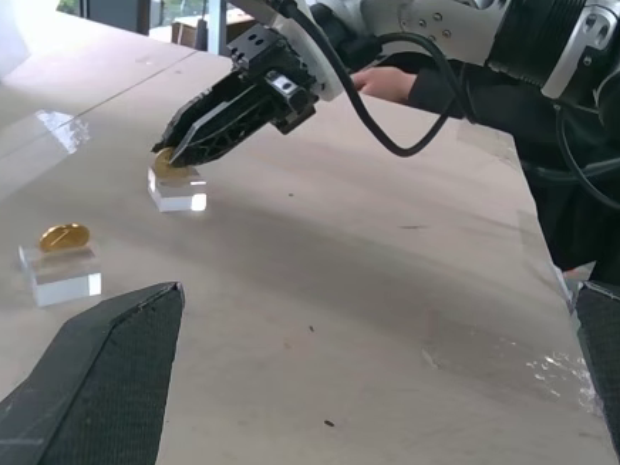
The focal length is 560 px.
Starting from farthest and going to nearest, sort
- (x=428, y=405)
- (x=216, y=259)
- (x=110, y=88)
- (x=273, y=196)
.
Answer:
(x=110, y=88) → (x=273, y=196) → (x=216, y=259) → (x=428, y=405)

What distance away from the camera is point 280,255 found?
332 millimetres

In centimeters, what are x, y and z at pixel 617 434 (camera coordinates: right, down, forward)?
(4.7, 3.1, 8.4)

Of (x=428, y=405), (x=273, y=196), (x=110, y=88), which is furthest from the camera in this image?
(x=110, y=88)

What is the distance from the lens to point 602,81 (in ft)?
1.059

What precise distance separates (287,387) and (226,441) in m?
0.040

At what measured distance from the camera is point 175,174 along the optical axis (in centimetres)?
37.0

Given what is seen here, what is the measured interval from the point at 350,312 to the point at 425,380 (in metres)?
0.055

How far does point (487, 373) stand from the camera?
11.07 inches

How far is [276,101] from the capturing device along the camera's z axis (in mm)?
354

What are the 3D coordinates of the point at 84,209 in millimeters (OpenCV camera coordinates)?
(-131, -13, 339)

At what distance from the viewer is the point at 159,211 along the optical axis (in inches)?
13.81

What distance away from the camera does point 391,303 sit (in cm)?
31.5

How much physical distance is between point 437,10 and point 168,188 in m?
0.194

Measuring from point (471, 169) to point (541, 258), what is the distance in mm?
161

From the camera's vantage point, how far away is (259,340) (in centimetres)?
26.5

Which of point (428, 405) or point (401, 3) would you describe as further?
point (401, 3)

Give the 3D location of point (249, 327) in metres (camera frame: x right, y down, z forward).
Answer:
(-0.028, 0.045, 0.272)

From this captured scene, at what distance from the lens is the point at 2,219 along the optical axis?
31.6 cm

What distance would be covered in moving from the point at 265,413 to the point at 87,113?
34.5 centimetres

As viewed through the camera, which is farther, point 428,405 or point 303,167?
point 303,167

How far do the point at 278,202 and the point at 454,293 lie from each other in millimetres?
132
